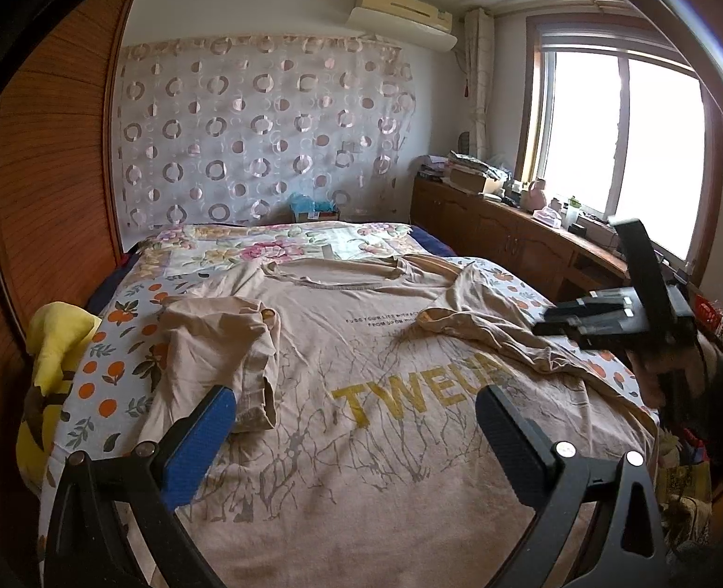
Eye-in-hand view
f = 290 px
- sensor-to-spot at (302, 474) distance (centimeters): 15.2
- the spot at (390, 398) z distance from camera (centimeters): 21.7
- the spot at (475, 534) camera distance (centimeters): 11.8
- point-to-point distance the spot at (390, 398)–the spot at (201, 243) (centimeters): 116.2
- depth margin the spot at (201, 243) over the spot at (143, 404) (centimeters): 92.2
